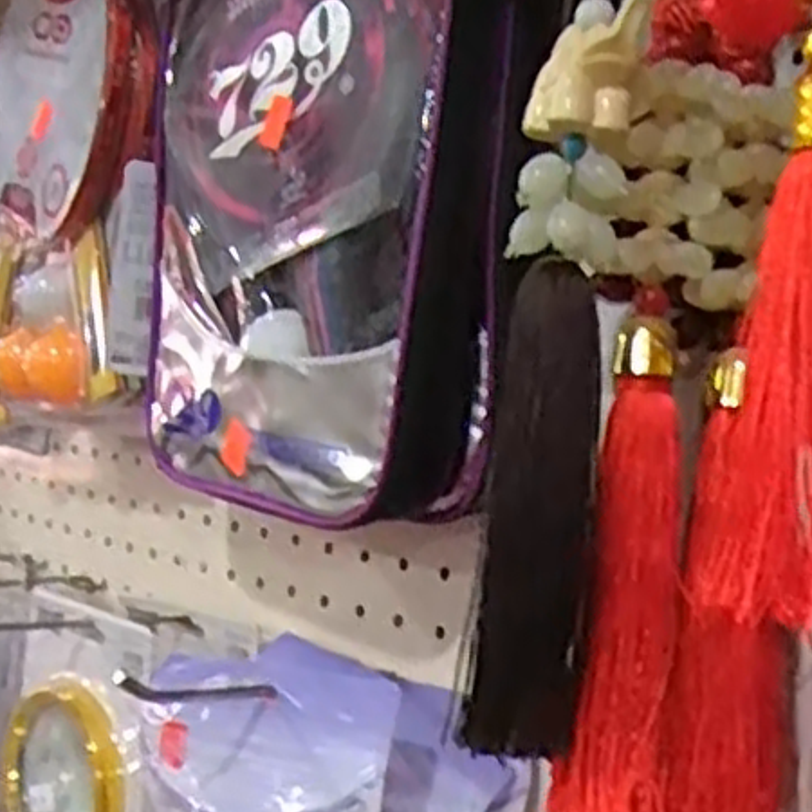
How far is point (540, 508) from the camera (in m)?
0.320
